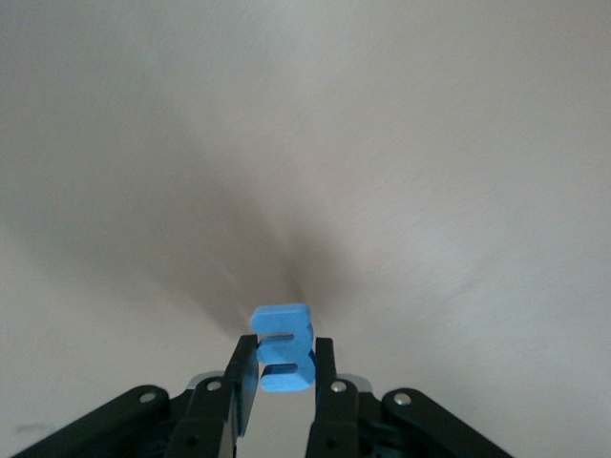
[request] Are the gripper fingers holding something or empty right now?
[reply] They're holding something between the fingertips.
[request] Looking at this photo, would you say the spot at pixel (439, 290) is nearer to the camera than the spot at pixel (414, 420)? Return a boolean.
[reply] False
[request] What's the spatial distance between the blocky blue letter seen at (282, 324) and the spot at pixel (538, 280)?
[reply] Roughly 0.120 m
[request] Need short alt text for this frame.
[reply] Black gripper with a blocky blue piece
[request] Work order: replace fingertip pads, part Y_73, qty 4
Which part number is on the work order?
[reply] Y_73
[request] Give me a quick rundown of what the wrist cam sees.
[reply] A black two-finger gripper comes up from the bottom of the frame with a blue, blocky piece shaped like an E or a 3 between its fingertips. Behind it is a plain, pale surface with a soft shadow, and nothing else stands out.
[request] how about the blocky blue letter seen at (282, 324), is it farther than 0.08 m from the camera
Return a boolean.
[reply] True
